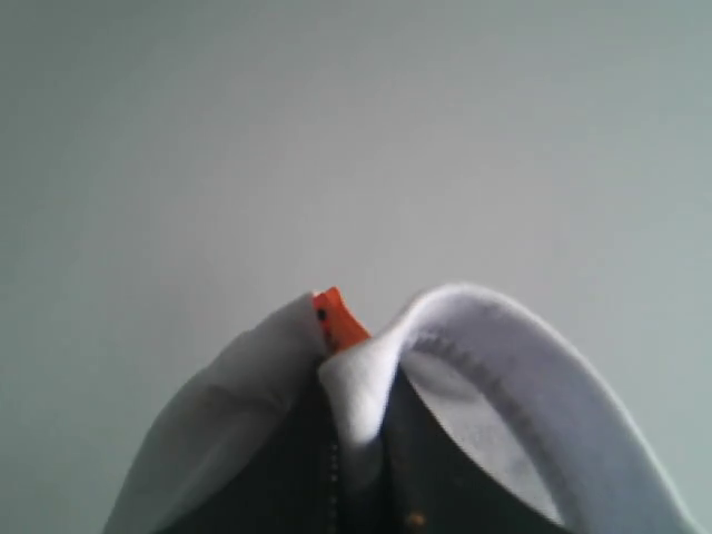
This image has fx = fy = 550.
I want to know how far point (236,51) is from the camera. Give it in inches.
15.4 in.
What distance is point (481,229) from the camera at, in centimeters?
37.9 cm.
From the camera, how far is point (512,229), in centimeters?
38.2 cm.
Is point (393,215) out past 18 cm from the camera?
Yes.
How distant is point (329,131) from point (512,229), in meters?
0.144 m.
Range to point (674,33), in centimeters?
42.8 cm.
